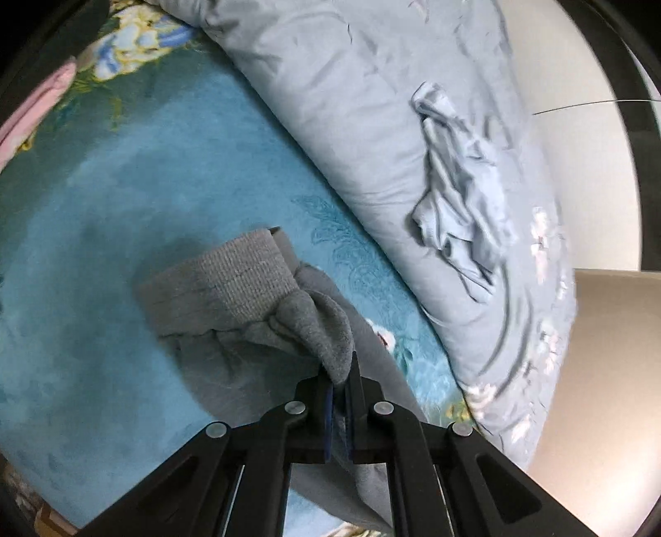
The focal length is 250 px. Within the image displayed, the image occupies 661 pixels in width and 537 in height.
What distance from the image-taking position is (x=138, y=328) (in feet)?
0.517

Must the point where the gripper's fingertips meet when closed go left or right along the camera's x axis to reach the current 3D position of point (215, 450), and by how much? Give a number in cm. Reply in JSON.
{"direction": "left", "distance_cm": 3.1}

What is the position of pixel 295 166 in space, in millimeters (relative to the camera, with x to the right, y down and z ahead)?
(-33, -113, 216)

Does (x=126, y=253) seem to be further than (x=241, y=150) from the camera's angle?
No

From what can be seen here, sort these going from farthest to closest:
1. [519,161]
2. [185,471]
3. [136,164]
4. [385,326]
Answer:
[519,161] > [385,326] > [136,164] > [185,471]

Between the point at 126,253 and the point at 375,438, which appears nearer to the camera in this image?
the point at 375,438

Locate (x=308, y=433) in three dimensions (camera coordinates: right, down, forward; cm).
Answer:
(-0.7, 4.3, 6.5)

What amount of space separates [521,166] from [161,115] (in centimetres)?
80.3

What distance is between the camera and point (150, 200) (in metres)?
0.156

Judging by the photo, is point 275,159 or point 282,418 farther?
point 275,159

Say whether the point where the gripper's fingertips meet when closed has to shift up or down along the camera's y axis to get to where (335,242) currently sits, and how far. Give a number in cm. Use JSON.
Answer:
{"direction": "up", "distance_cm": 7.8}

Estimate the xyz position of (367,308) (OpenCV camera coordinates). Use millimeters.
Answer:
(37, 22, 263)

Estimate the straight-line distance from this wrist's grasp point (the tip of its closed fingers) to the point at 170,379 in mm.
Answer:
144

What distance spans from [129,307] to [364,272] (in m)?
0.222

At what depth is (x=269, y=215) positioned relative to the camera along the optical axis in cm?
20.9

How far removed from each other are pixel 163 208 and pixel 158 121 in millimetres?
85

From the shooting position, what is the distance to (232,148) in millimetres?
184

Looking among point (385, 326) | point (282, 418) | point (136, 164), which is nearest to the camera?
point (282, 418)

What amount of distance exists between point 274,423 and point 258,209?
0.594 feet

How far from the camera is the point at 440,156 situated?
0.246 metres

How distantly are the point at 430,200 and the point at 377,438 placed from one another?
0.244 meters

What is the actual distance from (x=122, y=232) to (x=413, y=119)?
1.015 ft

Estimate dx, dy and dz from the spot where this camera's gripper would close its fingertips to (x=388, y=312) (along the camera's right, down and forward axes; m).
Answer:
(0.064, -0.006, 0.148)

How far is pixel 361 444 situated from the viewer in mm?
60

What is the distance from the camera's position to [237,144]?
0.186 m

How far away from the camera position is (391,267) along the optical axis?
279 mm

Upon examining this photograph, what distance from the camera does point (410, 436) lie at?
0.189 ft
